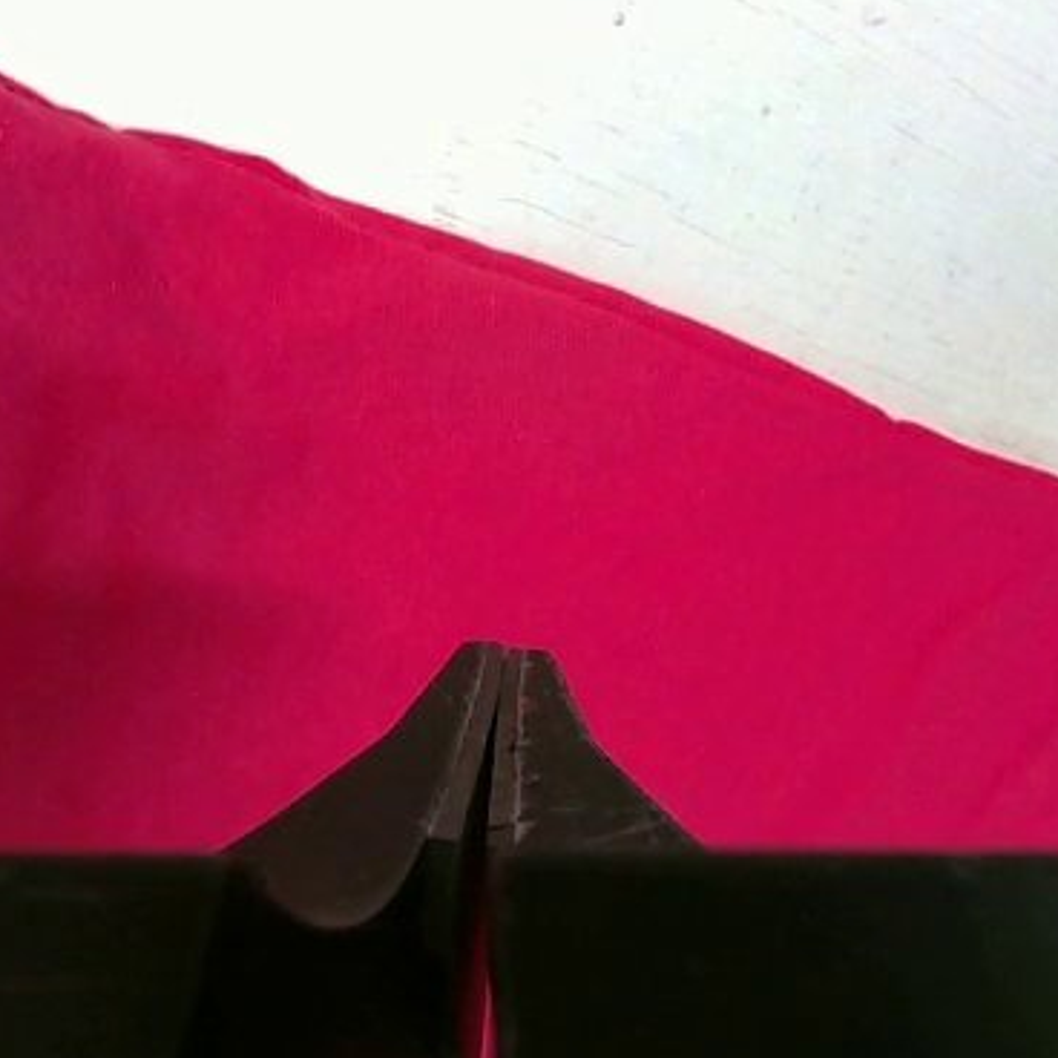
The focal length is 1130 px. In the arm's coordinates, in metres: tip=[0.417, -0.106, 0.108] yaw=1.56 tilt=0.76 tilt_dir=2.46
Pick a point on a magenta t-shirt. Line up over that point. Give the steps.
Magenta t-shirt: at (366, 475)
Going straight down, the gripper lands at: (279, 501)
Error right in the image: about 0.019 m
Error up in the image: about 0.003 m
Image right, in the arm's axes = (cos(yaw), sin(yaw)) = (cos(1.56), sin(1.56)) = (0.011, 1.000)
Image up, in the arm's axes = (-sin(yaw), cos(yaw)) = (-1.000, 0.011)
Move = error right * image right + error up * image up = 0.019 * (0.011, 1.000) + 0.003 * (-1.000, 0.011) = (-0.003, 0.019) m
Goal = tip + move = (0.417, -0.106) + (-0.003, 0.019) = (0.414, -0.087) m
Distance to move = sqrt((-0.003)^2 + 0.019^2) = 0.019 m
Lined up before moving (within 0.02 m)? 0.019 < 0.02, so yes
